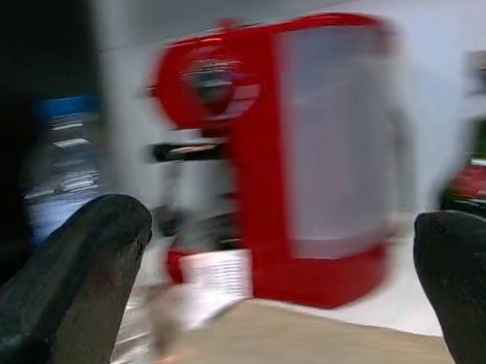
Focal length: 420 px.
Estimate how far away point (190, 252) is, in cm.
48.9
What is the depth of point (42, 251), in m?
0.071
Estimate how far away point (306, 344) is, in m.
0.358
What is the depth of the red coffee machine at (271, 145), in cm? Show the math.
True size ≈ 27.1 cm
Edges: (271, 25), (271, 298)
Apparent size = 298 - 25 = 273 px
Distance = focal length · true size / apparent size = 420 · 27.1 / 273 = 41.7 cm
